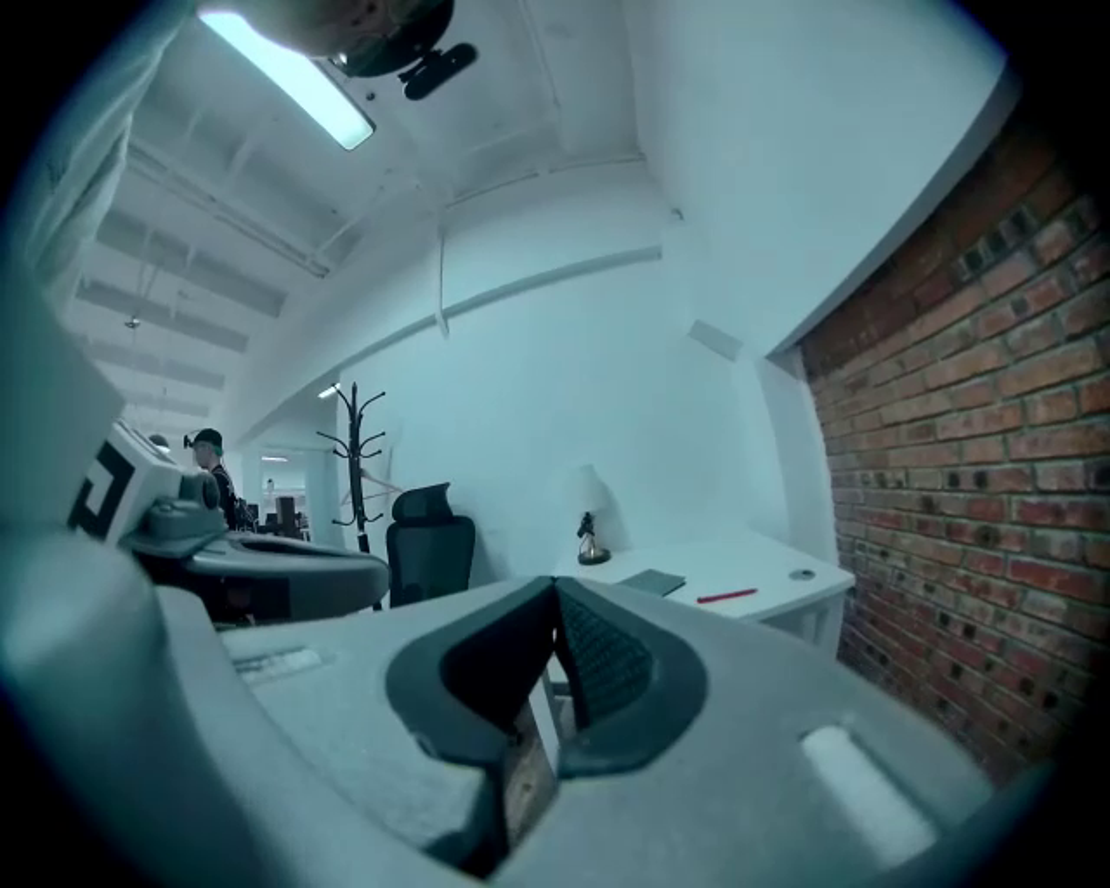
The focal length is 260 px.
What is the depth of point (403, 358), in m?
1.563
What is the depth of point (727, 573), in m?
0.618
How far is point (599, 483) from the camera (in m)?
1.036
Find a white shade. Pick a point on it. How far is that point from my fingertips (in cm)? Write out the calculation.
Where the fingertips would meet: pixel (540, 565), depth ≈ 10.7 cm
White shade: pixel (587, 495), depth ≈ 99.3 cm
Forward = object depth − fingertip depth = 99.3 − 10.7 = 88.6 cm
Right of the fingertips ≈ 12.5 cm
Down from the fingertips ≈ 15.0 cm
Straight-line distance = √(forward² + right² + down²) = √(88.6² + 12.5² + 15.0²) = 90.7 cm
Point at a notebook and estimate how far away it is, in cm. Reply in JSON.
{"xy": [661, 583], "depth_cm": 64.0}
